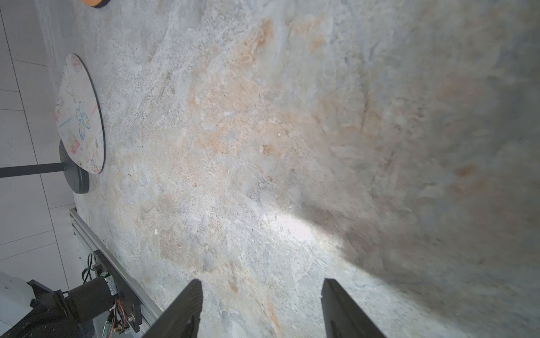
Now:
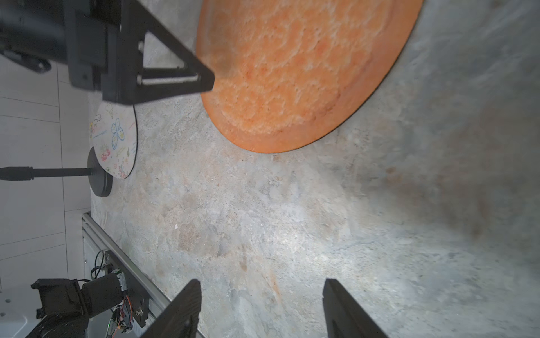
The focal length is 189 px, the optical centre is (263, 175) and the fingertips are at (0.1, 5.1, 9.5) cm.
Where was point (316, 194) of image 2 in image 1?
[328, 205]
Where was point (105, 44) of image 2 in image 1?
out of view
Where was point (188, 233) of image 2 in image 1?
[169, 240]
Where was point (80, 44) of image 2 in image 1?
out of view
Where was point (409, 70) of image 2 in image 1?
out of view
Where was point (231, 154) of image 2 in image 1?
[207, 144]
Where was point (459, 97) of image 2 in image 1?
out of view
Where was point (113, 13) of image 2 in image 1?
out of view
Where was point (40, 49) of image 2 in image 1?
out of view
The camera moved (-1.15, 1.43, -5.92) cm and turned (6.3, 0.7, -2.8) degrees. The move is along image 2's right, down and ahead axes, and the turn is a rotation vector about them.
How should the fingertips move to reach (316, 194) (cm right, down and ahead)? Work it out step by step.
Match in image 1: (328, 205)
Lens distortion: small
Corrected for the turn = (328, 205) rotated by (-6.3, -0.7, 2.8) degrees = (325, 230)
Shift in y = 230 − 194 = 36 px
Pixels from centre = 230 − 175 = 55 px
Depth = (focal length × move down − pixels from centre × move ahead) / shift = (189 × 1.43 − 55 × (-5.92)) / 36 = (270.27 − (-325.6)) / 36 = 595.87 / 36 = 16.6 cm
Right of the camera ≈ 4.7 cm
Down from the camera ≈ 1.5 cm
Offset = (right, down, depth) − fingertips = (4.7, 1.5, 16.6) − (0.1, 5.1, 9.5) = (4.6, -3.6, 7.1) cm
Would the fingertips close on that exact spot? no
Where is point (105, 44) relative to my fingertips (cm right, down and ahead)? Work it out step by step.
Match in image 1: out of view, so can't triangulate
Depth ≈ 13.9 cm
Right of the camera ≈ -11.6 cm
Down from the camera ≈ -9.0 cm
Offset = (right, down, depth) − fingertips = (-11.6, -9.0, 13.9) − (0.1, 5.1, 9.5) = (-11.7, -14.1, 4.4) cm
Would the fingertips close on that exact spot? no
